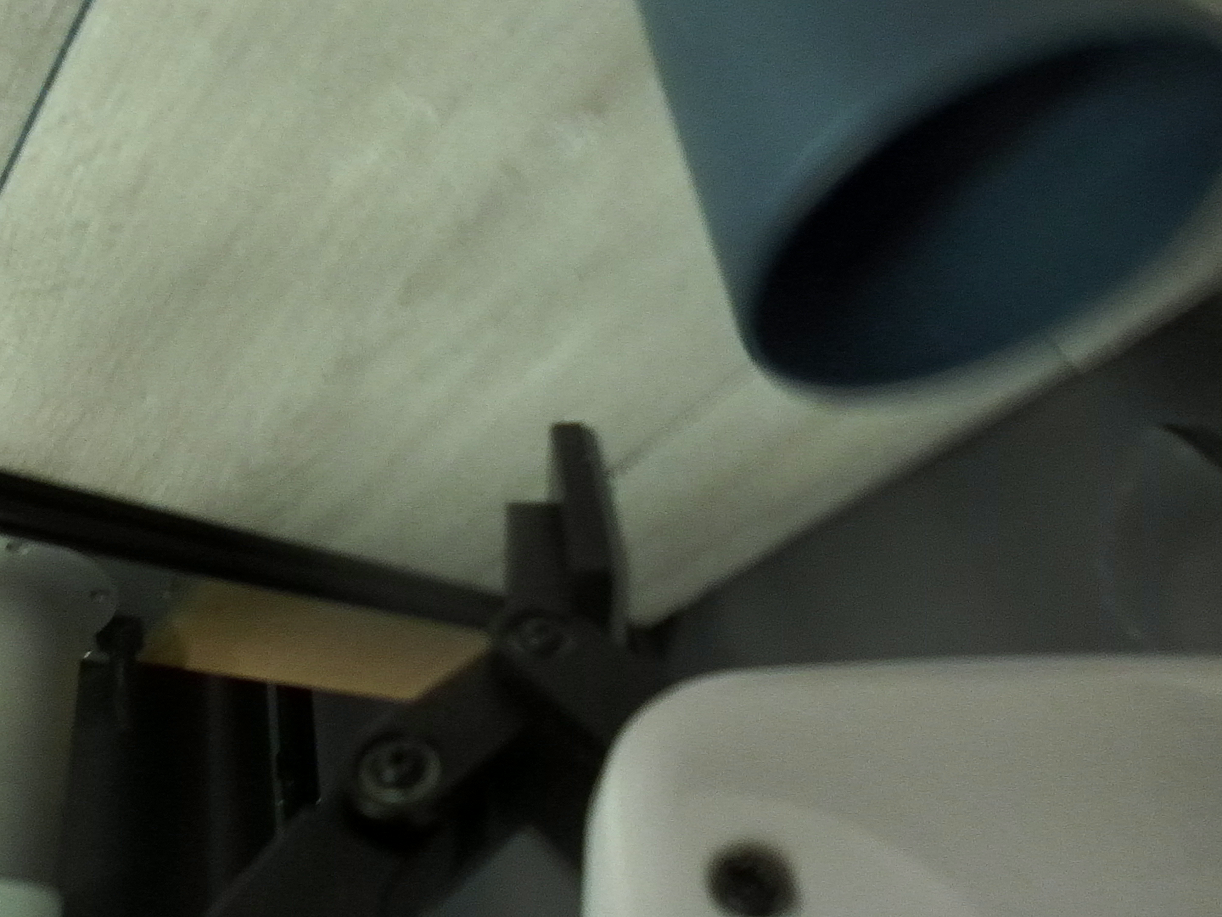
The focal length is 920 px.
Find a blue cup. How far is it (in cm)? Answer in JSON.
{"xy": [761, 154], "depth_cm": 14.7}
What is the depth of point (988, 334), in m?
0.194
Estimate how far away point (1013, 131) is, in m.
0.200
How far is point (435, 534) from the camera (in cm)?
49.2
